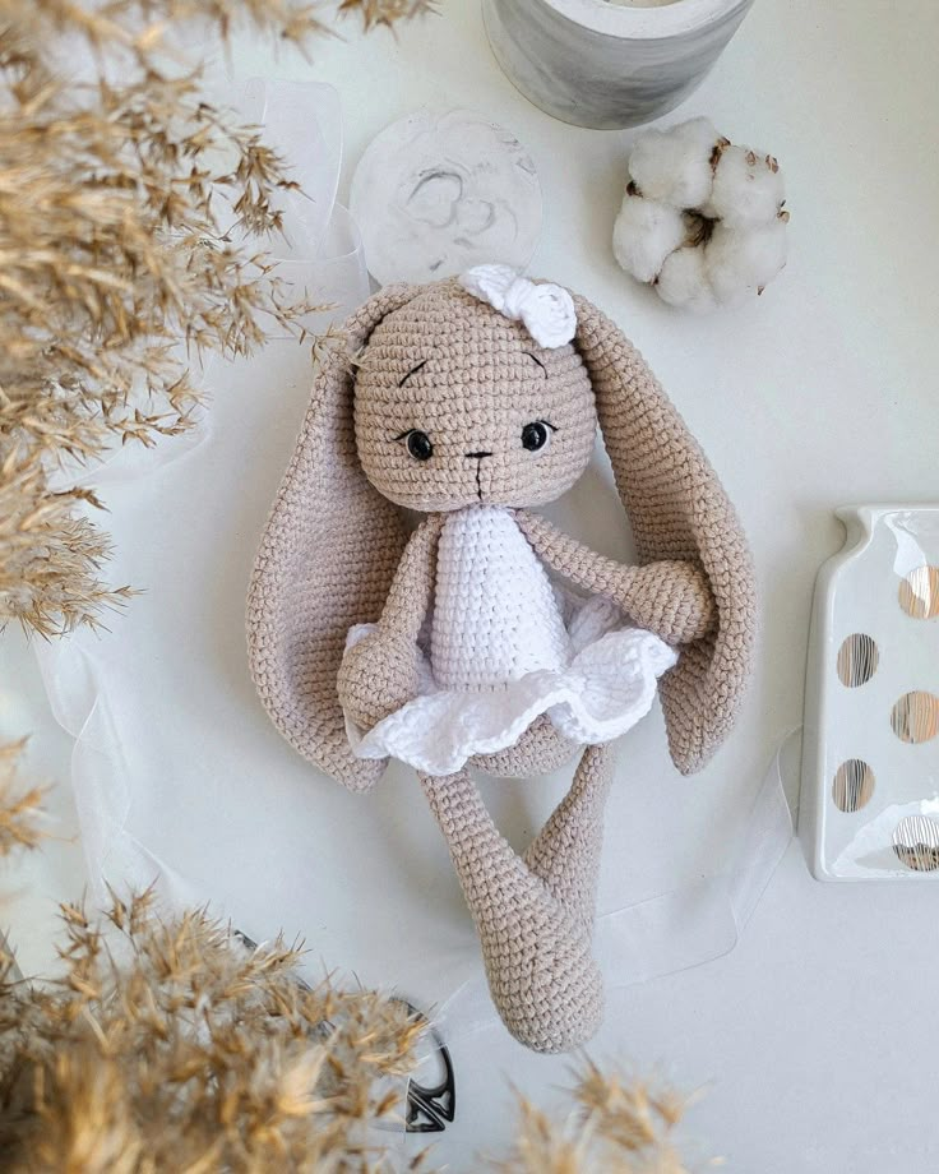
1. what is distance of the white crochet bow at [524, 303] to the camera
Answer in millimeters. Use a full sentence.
In this image, the depth of the white crochet bow at [524, 303] is roughly 455 mm.
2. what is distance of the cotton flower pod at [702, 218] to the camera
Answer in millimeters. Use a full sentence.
In this image, the depth of the cotton flower pod at [702, 218] is roughly 503 mm.
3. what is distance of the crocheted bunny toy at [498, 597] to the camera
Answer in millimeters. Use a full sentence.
In this image, the depth of the crocheted bunny toy at [498, 597] is roughly 474 mm.
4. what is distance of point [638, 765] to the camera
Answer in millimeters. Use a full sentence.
In this image, the depth of point [638, 765] is roughly 537 mm.
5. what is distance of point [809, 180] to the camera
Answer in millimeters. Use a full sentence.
In this image, the depth of point [809, 180] is roughly 524 mm.
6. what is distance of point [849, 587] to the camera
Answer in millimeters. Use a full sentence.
In this image, the depth of point [849, 587] is roughly 519 mm.
